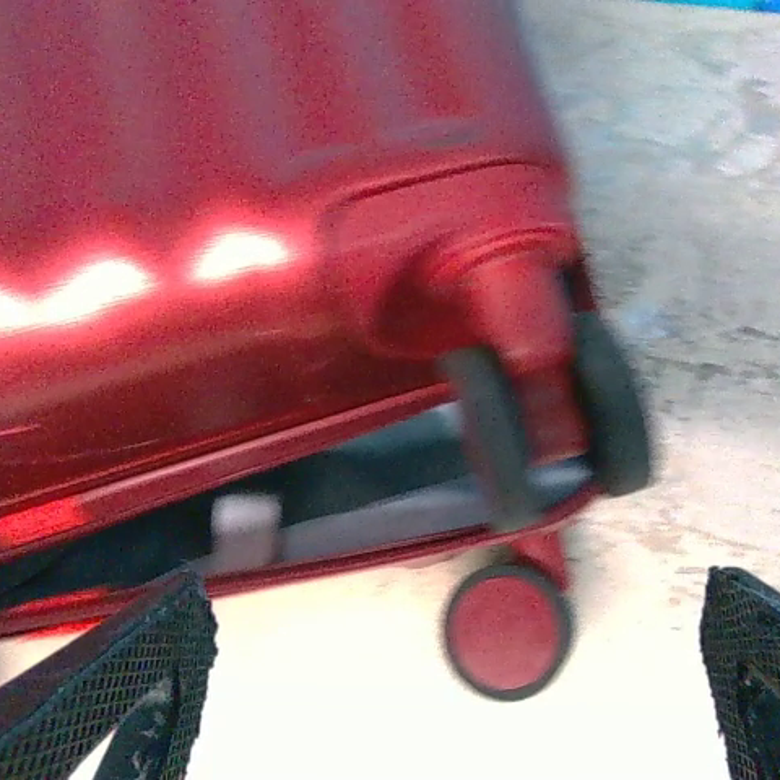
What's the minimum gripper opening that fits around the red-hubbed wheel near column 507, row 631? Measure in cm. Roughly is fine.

Maybe 5 centimeters.

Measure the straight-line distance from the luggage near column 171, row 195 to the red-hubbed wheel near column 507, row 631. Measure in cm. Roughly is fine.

It comes to 21 centimeters.

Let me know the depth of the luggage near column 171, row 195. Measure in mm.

It's roughly 157 millimeters from the lens.

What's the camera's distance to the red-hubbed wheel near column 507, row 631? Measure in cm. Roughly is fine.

It's 27 centimeters away.

